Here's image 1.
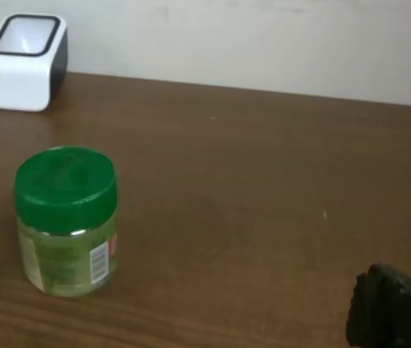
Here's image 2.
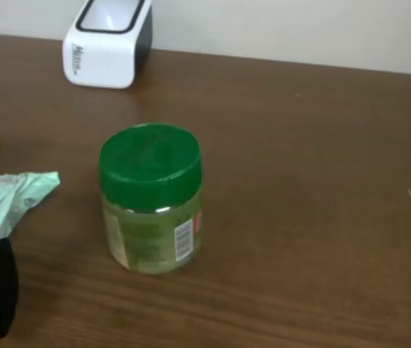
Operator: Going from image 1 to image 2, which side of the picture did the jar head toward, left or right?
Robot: right
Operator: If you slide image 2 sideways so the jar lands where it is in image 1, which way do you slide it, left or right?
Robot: left
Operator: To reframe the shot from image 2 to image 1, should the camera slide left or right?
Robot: right
